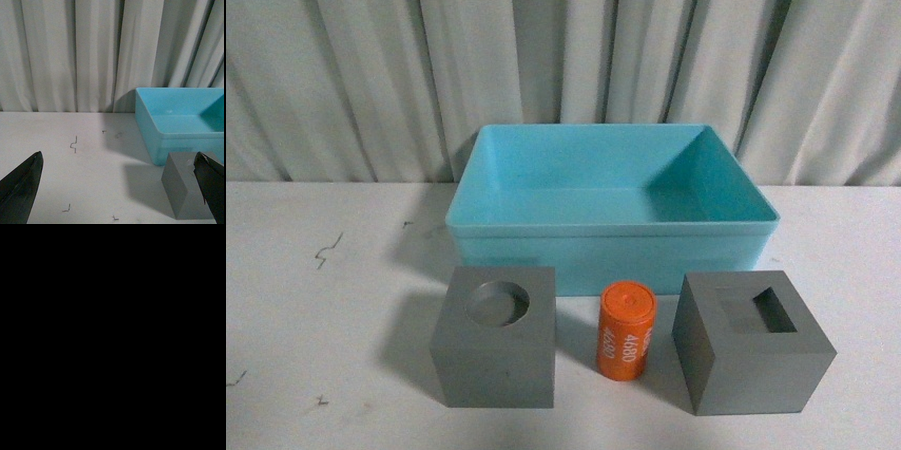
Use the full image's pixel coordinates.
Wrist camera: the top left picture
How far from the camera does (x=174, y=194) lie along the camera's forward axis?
0.344 m

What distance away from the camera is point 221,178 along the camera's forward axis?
0.083 meters

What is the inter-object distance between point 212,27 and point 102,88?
1.119ft

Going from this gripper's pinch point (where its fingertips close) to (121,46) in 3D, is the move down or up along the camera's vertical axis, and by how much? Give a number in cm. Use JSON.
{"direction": "up", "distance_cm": 20.1}

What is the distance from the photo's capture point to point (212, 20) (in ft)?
1.678

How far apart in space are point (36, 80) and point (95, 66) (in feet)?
0.599

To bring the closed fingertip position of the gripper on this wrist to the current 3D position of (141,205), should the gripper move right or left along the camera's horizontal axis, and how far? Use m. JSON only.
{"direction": "right", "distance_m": 0.055}

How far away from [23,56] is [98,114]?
290mm

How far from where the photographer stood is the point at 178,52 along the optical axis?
0.553 meters

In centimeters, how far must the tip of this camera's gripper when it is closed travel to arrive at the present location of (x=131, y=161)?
36.8

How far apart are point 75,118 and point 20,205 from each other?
0.533 meters

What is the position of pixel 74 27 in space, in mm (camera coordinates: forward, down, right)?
(486, -223, -99)

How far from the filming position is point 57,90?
57.4cm

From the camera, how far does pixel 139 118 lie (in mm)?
558

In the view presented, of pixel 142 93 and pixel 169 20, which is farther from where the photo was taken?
pixel 142 93

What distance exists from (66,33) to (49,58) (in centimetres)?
8.4

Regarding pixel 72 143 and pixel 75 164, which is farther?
pixel 72 143

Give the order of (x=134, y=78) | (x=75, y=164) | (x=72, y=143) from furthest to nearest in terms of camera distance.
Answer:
(x=134, y=78) > (x=72, y=143) > (x=75, y=164)

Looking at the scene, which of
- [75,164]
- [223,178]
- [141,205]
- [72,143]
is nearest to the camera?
[223,178]

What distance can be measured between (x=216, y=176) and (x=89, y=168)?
369 millimetres

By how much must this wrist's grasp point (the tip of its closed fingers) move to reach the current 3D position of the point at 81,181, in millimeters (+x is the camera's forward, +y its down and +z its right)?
(292, 127, -66)

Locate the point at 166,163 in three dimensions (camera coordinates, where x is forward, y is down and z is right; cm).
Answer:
(38.2, 10.4, 10.9)

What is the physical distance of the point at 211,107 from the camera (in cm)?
64.9

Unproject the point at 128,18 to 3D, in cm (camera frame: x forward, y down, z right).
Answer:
(47.1, -23.4, 4.2)

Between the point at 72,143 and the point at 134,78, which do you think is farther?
the point at 134,78

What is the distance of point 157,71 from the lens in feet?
1.919

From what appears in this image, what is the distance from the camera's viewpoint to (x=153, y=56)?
0.540 m
